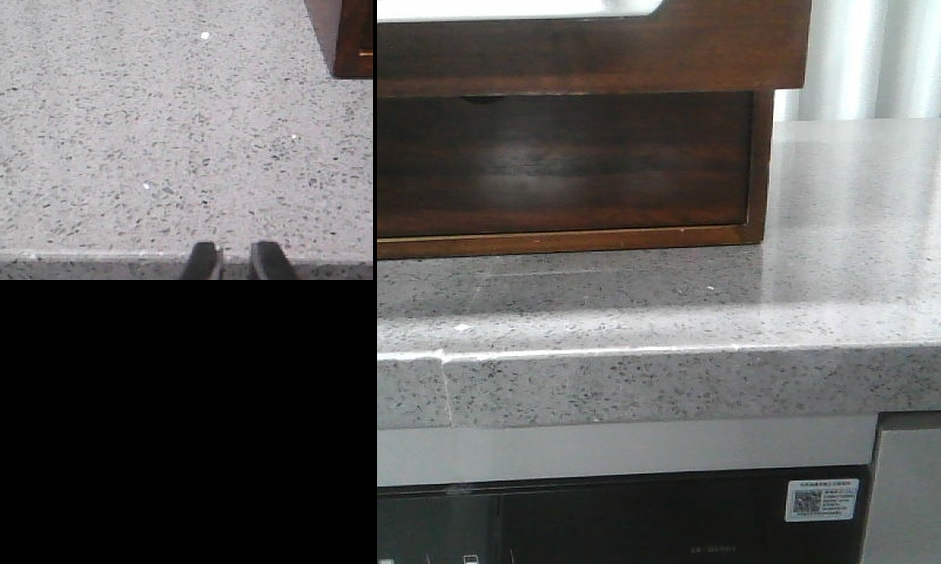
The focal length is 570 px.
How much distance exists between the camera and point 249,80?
11.00 inches

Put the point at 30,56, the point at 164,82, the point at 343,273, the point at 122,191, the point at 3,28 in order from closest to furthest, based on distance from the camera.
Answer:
1. the point at 343,273
2. the point at 122,191
3. the point at 164,82
4. the point at 30,56
5. the point at 3,28

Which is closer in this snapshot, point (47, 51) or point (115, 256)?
point (115, 256)

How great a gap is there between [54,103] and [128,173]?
6.5 centimetres

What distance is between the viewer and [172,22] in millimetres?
336

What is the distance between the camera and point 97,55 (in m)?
0.30

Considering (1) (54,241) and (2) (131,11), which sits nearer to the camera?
(1) (54,241)

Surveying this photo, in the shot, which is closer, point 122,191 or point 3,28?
point 122,191

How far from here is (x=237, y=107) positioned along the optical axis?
0.26 m

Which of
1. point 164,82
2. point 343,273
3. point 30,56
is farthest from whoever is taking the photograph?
point 30,56

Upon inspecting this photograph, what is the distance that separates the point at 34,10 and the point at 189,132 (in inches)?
6.31

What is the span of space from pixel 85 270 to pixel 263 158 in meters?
0.08

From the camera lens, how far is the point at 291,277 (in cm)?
9.7

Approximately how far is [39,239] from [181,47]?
145 mm

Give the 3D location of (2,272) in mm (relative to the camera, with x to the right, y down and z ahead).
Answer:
(-61, 44, 199)

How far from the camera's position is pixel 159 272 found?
194mm

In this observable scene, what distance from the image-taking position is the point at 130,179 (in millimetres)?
224

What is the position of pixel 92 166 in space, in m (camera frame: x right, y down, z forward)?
(-0.037, 0.010, 0.231)

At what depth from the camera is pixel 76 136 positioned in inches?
9.77

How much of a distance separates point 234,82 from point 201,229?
10.0 cm

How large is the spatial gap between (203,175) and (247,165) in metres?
0.02

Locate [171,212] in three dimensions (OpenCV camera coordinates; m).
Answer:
(-0.005, 0.026, 0.208)

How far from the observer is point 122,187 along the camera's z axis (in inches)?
8.68
